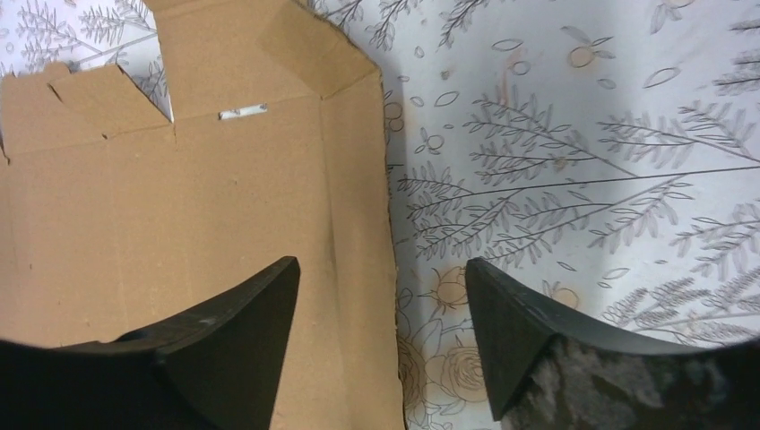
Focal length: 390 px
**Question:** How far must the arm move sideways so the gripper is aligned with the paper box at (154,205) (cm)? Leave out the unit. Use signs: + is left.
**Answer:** 13.0

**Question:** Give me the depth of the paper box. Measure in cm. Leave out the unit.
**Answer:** 22.0

